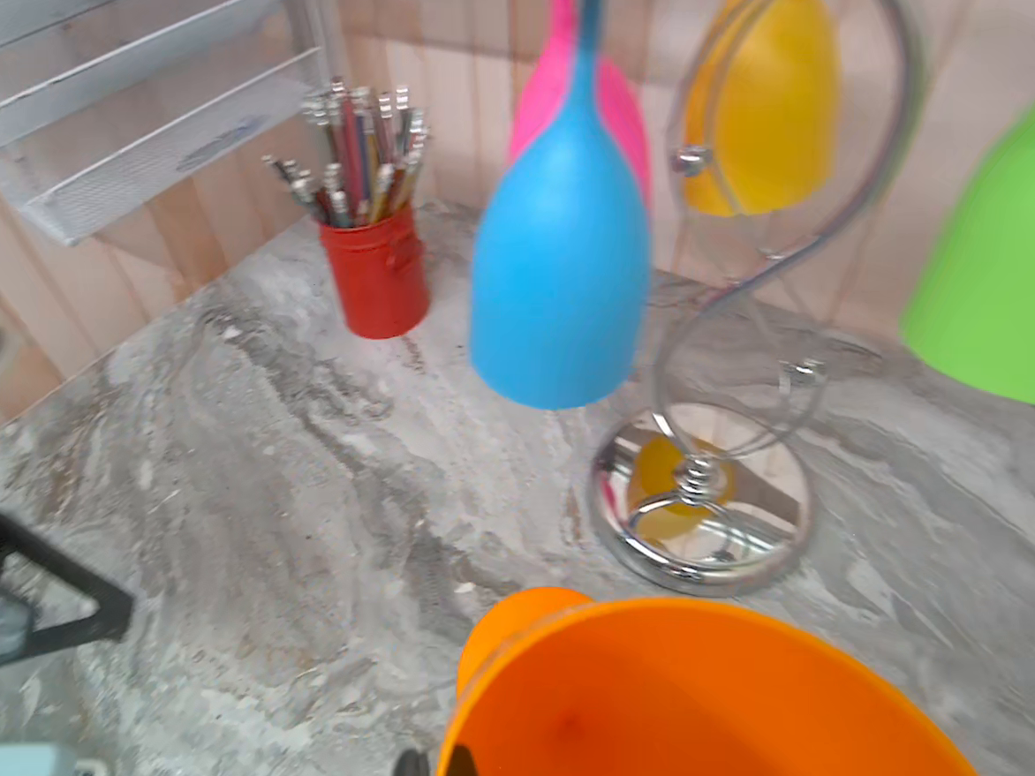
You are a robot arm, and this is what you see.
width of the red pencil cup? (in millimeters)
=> 82 millimeters.
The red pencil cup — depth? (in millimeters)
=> 523 millimeters.
